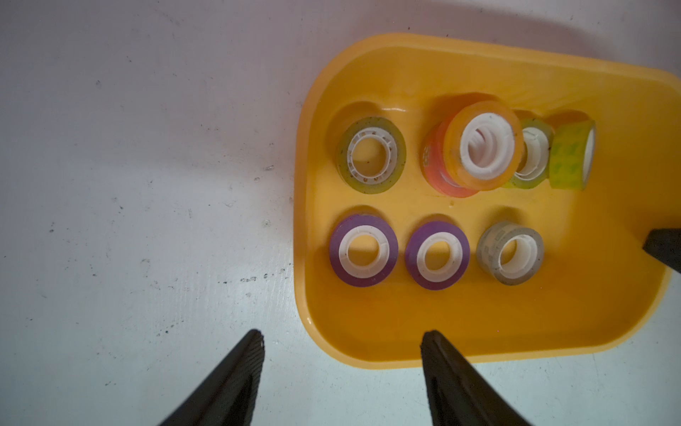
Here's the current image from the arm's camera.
Edge to edge, how wide is the slim purple roll near column 355, row 220? Reply in plain English.
Answer: About 55 millimetres across.
Give the depth of the slim purple roll near column 355, row 220 relative to the camera. Reply in plain English.
Answer: The slim purple roll near column 355, row 220 sits about 180 millimetres away.
